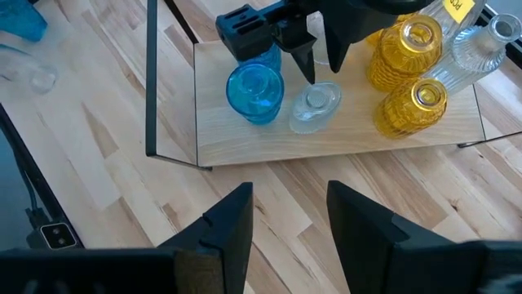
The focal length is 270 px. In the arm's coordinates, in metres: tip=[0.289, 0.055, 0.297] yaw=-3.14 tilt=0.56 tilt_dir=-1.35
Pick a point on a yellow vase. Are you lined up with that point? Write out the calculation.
Yellow vase: at (410, 110)
Where the gripper would land: (300, 195)
Offset right in the picture ≈ 0.123 m
Offset up in the picture ≈ 0.093 m
Picture right, in the arm's axes = (cos(yaw), sin(yaw)) = (cos(-3.14), sin(-3.14)) = (-1.000, -0.002)
Picture up, in the arm's axes = (-sin(yaw), cos(yaw)) = (0.002, -1.000)
Move = offset right × picture right + offset up × picture up = 0.123 × (-1.000, -0.002) + 0.093 × (0.002, -1.000) = (-0.123, -0.093) m
Goal = tip + move = (0.289, 0.055) + (-0.123, -0.093) = (0.166, -0.038) m
Distance to move = √((-0.123)² + (-0.093)²) = 0.154 m
Lined up (within 0.02 m)? 0.154 ≥ 0.02, so no
